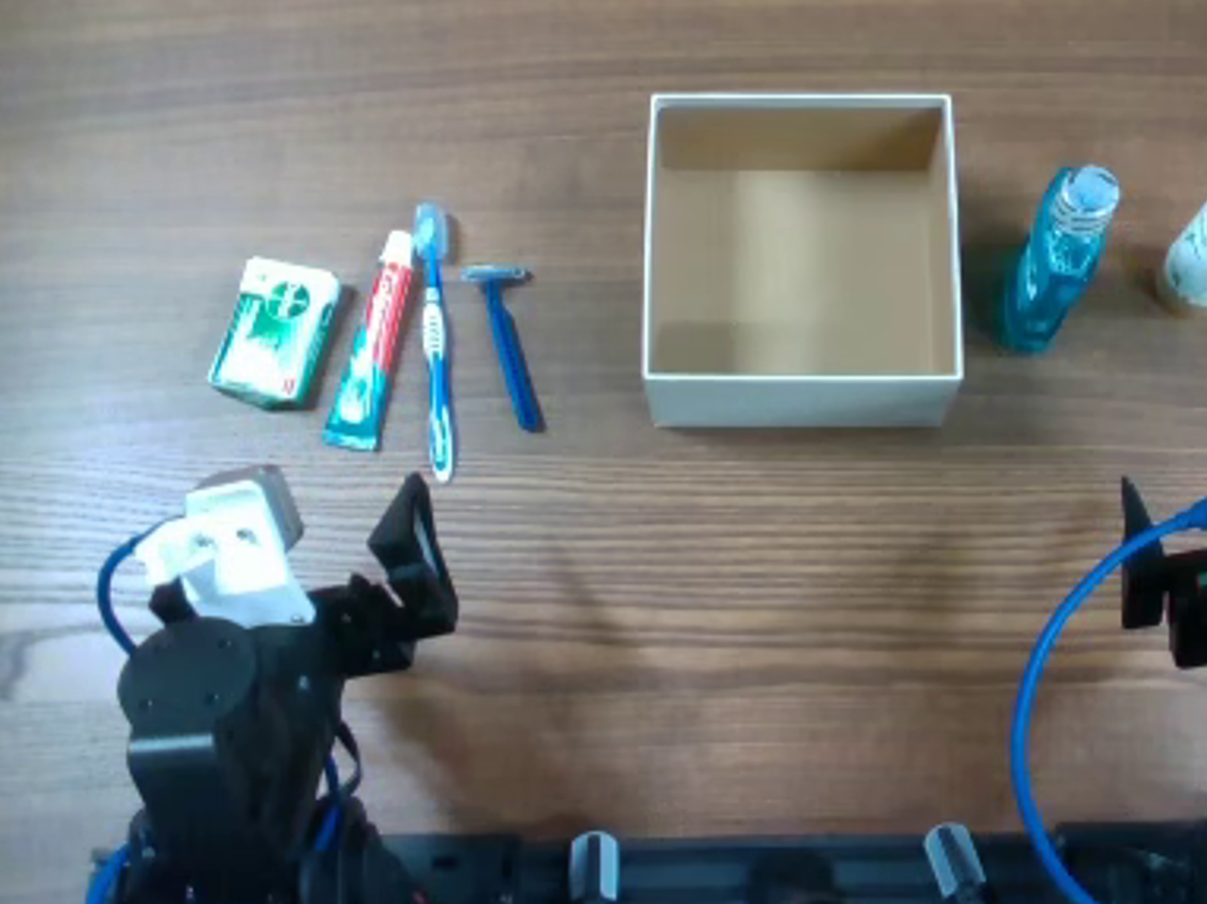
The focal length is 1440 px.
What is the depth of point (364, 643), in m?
0.721
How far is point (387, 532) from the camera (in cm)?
71.6
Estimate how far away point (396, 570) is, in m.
0.723
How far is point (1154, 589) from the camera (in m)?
0.736
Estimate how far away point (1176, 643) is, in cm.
73.6
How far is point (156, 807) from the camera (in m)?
0.590
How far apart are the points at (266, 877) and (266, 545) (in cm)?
23.0
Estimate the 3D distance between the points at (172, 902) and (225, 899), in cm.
2.2
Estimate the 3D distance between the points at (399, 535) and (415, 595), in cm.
3.7
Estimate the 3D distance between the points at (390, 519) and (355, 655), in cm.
7.0
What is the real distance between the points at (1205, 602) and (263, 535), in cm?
49.9
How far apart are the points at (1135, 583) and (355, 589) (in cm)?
38.7
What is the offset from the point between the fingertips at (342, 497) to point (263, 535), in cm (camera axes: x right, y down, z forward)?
-4.4, 2.1, 0.0
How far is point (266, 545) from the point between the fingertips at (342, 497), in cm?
5.0
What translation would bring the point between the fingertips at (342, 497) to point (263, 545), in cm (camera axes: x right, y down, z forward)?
-4.3, 2.6, -0.1
